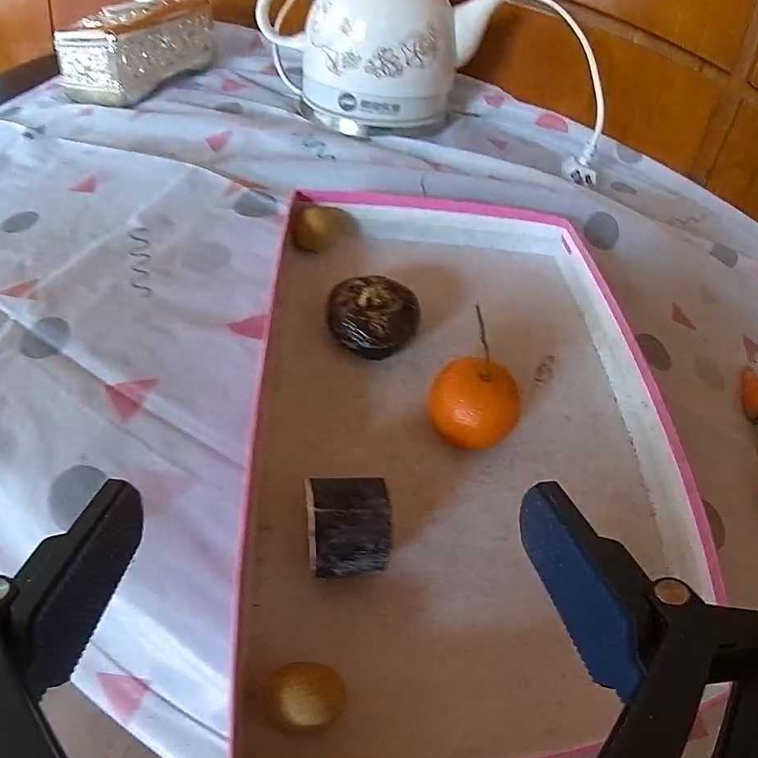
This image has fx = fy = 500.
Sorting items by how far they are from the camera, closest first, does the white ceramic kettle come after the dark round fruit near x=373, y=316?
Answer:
yes
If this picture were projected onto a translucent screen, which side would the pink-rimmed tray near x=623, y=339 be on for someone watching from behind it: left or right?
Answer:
left
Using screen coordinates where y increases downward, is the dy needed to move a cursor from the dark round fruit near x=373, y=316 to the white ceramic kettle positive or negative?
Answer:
negative
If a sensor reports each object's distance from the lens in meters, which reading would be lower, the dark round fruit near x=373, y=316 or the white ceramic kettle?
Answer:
the dark round fruit
